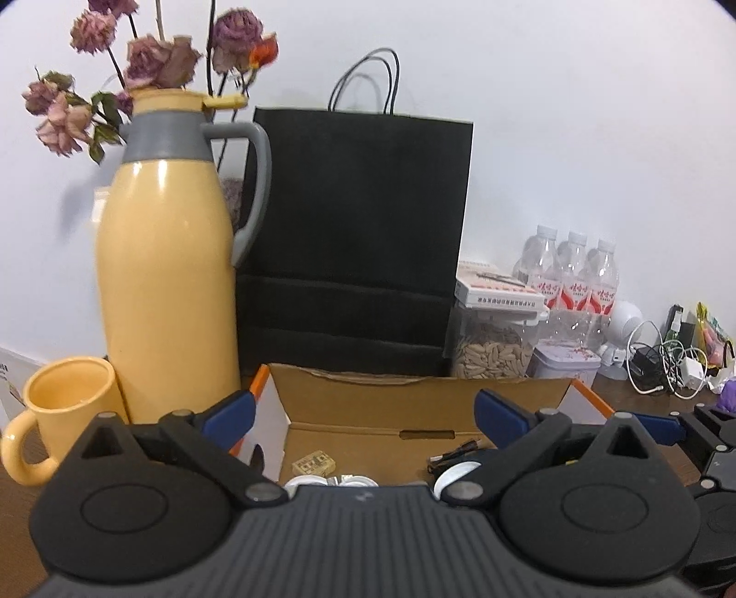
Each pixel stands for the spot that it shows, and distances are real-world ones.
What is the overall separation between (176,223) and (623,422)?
0.290 meters

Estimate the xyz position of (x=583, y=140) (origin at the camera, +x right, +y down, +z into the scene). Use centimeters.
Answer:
(35.9, -27.4, 43.4)

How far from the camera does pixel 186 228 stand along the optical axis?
24.0 cm

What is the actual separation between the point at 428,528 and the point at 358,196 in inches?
13.93

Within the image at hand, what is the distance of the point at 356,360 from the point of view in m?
0.411

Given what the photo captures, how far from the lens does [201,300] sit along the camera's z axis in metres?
0.264

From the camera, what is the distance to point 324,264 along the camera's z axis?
38.5 centimetres

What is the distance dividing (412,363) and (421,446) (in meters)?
0.116

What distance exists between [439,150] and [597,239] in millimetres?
355

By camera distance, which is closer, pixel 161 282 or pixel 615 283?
pixel 161 282

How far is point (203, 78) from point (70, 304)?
504 mm

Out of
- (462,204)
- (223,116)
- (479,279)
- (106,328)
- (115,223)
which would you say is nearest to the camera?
(115,223)

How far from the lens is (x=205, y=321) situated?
27.1 cm

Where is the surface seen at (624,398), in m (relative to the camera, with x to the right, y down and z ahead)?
(0.414, 0.146, 0.419)

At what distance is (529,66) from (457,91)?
14.3 centimetres

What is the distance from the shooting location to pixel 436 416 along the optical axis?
1.074ft

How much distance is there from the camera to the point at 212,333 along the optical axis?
0.923 ft

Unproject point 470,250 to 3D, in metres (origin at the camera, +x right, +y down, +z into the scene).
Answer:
(0.157, -0.086, 0.494)

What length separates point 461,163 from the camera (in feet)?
1.116

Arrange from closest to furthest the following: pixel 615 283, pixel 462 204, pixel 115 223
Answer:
pixel 115 223 < pixel 462 204 < pixel 615 283

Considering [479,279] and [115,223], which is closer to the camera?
[115,223]

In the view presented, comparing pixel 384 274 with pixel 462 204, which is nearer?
pixel 462 204

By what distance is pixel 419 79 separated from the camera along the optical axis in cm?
41.4
